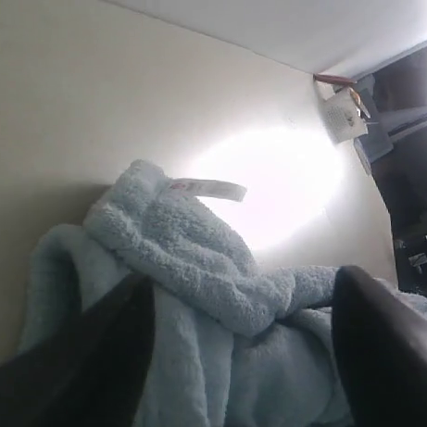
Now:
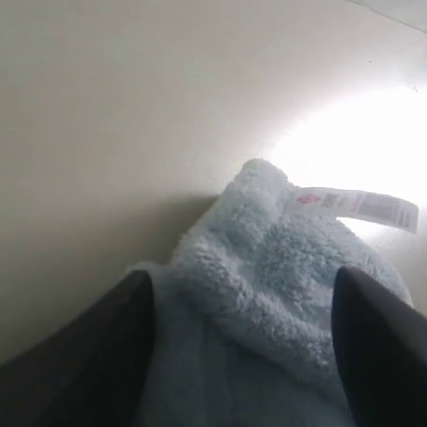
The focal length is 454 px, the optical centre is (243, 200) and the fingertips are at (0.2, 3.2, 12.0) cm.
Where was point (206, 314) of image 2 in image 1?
[113, 248]
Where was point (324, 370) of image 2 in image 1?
[186, 283]
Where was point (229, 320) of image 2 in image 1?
[127, 252]
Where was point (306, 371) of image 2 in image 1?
[174, 283]
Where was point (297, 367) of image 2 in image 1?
[169, 280]
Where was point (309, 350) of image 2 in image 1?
[177, 271]
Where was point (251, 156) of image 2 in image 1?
[138, 158]
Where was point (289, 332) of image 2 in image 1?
[165, 261]
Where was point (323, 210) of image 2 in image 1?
[187, 193]
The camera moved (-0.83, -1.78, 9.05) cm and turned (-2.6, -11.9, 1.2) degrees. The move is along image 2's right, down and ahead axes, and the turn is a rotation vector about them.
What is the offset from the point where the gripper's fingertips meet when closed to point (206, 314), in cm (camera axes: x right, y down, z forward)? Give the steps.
Match in image 1: (113, 248)
Lens distortion: small
With the camera's turn undone = (113, 248) rotated by (2.6, 11.9, -1.2) degrees = (212, 227)
Shift in y = 227 - 314 = -87 px
Pixels from centre = 227 - 200 = 27 px
Depth = (focal length * move down - pixels from centre * move ahead) / shift = (454 * (-1.78) - 27 * 9.05) / (-87) = (-808.12 - 244.35) / (-87) = -1052.47 / (-87) = 12.1 cm
Right of the camera = (x - centre x) * depth / focal length = (206 - 243) * 12.1 / 454 = -1.0 cm
Down from the camera = (y - centre y) * depth / focal length = (314 - 200) * 12.1 / 454 = 3.0 cm
Offset = (right, down, depth) - fingertips = (-1.0, 3.0, 12.1) - (0.2, 3.2, 12.0) = (-1.2, -0.2, 0.1) cm
Would closing now pinch that exact spot? yes
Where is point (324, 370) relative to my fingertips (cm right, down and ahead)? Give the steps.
Match in image 1: (186, 283)
Lens distortion: small
With the camera's turn undone = (186, 283) rotated by (2.6, 11.9, -1.2) degrees = (282, 262)
Shift in y = 262 - 370 = -108 px
Pixels from centre = 262 - 200 = 62 px
Depth = (focal length * move down - pixels from centre * move ahead) / shift = (454 * (-1.78) - 62 * 9.05) / (-108) = (-808.12 - 561.1) / (-108) = -1369.22 / (-108) = 12.7 cm
Right of the camera = (x - centre x) * depth / focal length = (324 - 243) * 12.7 / 454 = 2.3 cm
Down from the camera = (y - centre y) * depth / focal length = (370 - 200) * 12.7 / 454 = 4.8 cm
Offset = (right, down, depth) - fingertips = (2.3, 4.8, 12.7) - (0.2, 3.2, 12.0) = (2.1, 1.6, 0.7) cm
Would closing now pinch that exact spot? maybe
